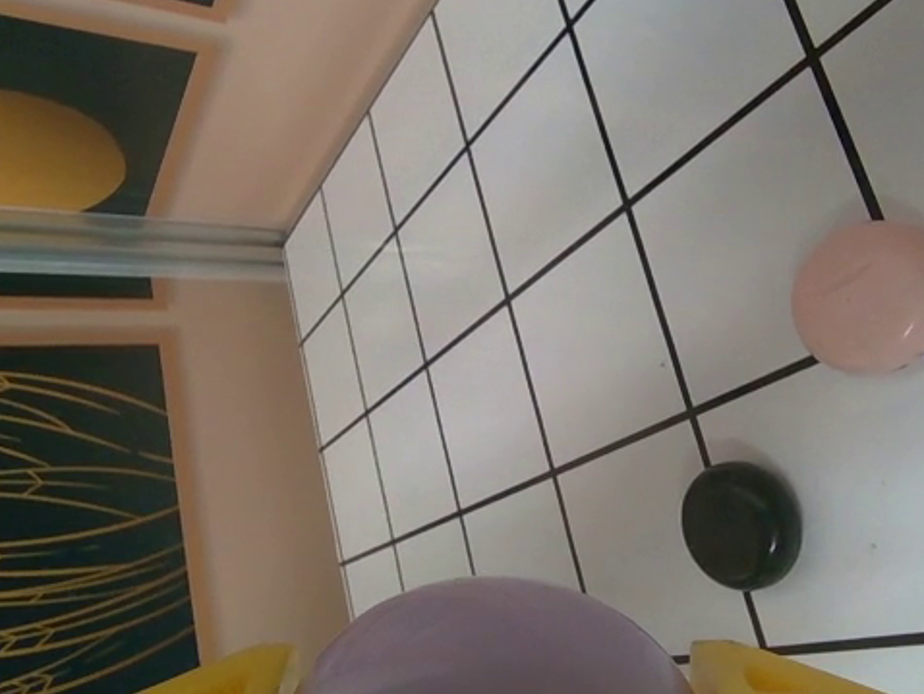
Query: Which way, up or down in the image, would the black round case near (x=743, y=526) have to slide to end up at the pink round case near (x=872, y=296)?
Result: up
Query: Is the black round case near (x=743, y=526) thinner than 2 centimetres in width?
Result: no
